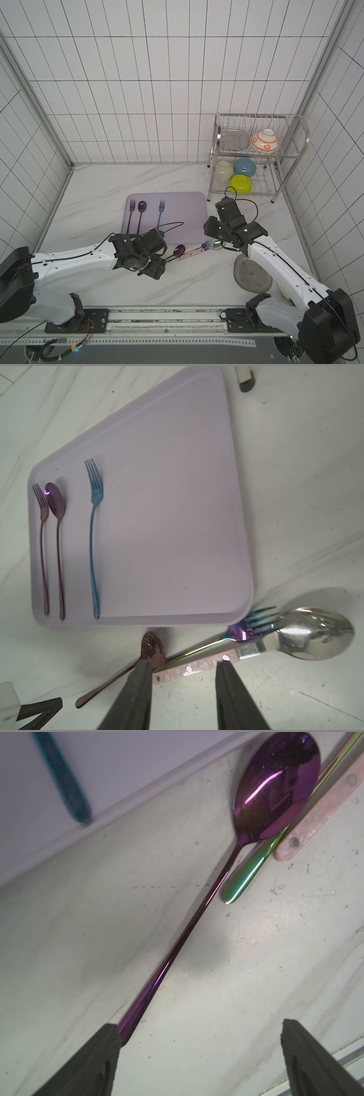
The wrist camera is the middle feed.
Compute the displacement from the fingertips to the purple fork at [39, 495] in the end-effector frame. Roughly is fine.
Estimate: 27 centimeters left, 0 centimeters up and 33 centimeters forward.

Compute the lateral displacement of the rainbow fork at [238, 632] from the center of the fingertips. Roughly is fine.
Estimate: 5 centimeters right.

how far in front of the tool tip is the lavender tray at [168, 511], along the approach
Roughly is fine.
Estimated 19 centimeters.

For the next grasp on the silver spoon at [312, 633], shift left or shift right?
Hmm, right.

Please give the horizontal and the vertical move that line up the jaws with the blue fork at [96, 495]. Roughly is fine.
Needs 14 centimeters left and 2 centimeters up to point at the blue fork at [96, 495].

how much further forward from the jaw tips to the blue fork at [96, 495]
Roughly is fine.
Around 26 centimeters to go.

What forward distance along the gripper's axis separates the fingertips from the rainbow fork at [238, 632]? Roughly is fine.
About 9 centimeters, forward only.

